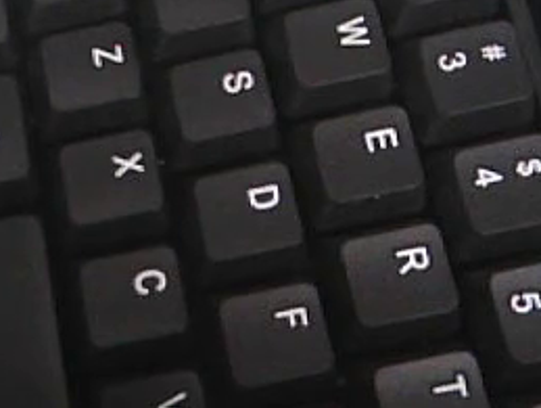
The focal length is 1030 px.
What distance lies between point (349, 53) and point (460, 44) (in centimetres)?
1.7

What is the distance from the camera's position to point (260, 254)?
15.1 centimetres

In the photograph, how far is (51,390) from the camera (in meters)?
0.14

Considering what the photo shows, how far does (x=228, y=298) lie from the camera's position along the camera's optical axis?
0.490ft

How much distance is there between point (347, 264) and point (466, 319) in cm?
1.9

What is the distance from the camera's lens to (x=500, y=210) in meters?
0.15

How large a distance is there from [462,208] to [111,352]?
0.06 m

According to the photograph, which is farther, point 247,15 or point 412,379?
point 247,15

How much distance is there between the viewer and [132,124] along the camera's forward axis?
0.16 meters

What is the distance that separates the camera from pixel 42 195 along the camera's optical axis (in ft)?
0.51

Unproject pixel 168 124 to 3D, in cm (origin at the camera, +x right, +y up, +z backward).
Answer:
(-1.6, 1.2, -16.0)

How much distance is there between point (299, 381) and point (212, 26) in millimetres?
58

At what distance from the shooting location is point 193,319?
14.9cm

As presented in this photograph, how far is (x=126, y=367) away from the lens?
0.15 meters

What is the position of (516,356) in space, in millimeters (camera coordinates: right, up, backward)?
(34, -21, -145)

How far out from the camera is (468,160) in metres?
0.16

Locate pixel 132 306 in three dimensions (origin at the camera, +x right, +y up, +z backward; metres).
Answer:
(-0.020, -0.015, -0.148)

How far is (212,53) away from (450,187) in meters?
0.04

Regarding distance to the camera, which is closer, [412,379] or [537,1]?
[412,379]
